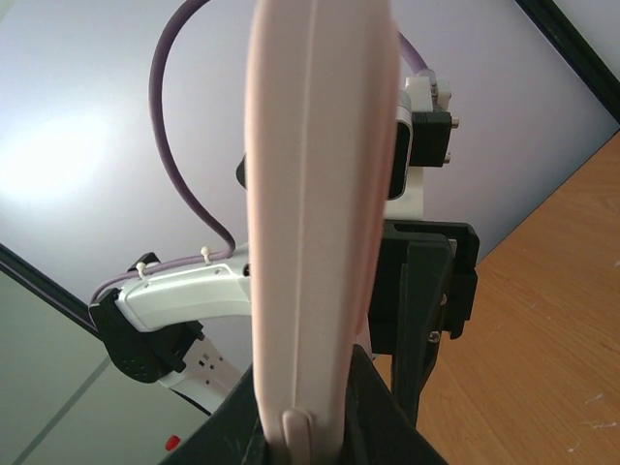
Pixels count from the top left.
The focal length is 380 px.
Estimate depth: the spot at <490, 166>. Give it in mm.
Approximately 746 mm
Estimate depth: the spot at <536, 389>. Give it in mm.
Approximately 453 mm
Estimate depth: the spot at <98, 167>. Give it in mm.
Approximately 712 mm
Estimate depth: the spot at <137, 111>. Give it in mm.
Approximately 688 mm
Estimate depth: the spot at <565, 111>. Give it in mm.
Approximately 720 mm
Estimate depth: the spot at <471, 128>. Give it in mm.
Approximately 727 mm
